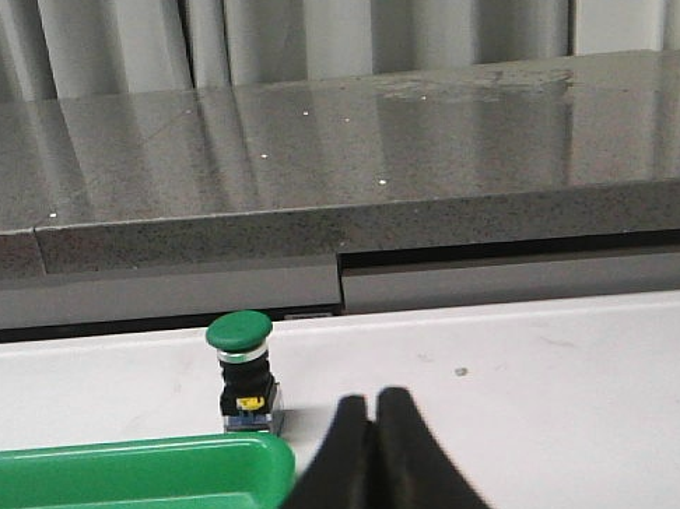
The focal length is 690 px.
(1) narrower than 0.7 inches, the green button? Answer yes or no.
Solution: no
(2) Estimate the distance between the camera and the green button. Tell me briefly.
Solution: Maybe 15.5 inches.
